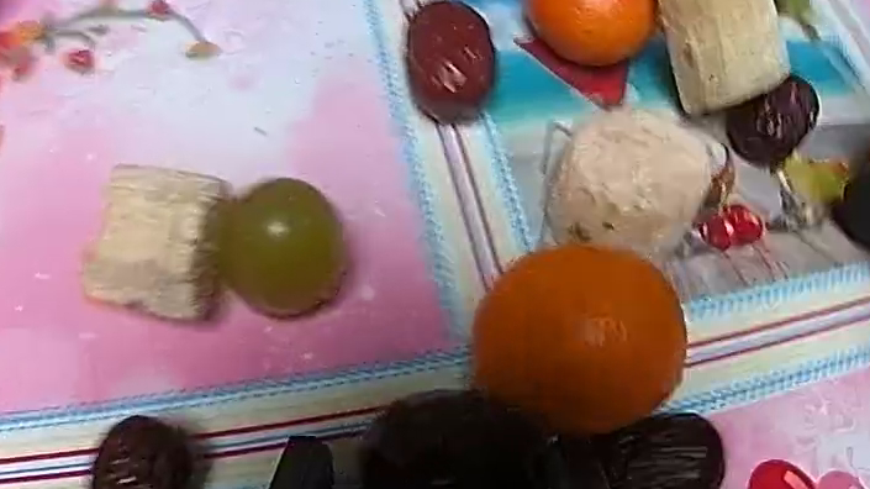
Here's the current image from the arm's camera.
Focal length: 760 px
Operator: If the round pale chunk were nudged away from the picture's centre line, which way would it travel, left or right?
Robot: right
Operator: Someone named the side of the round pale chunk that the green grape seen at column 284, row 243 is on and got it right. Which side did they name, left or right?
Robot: left
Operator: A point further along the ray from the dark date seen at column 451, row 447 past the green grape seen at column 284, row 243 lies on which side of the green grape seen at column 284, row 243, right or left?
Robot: left
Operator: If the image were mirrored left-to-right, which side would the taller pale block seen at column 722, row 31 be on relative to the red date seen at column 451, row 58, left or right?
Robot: left
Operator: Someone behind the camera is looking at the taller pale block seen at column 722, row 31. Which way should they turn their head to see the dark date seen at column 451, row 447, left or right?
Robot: left
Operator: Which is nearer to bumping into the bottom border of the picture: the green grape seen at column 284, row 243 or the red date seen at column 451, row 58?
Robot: the green grape
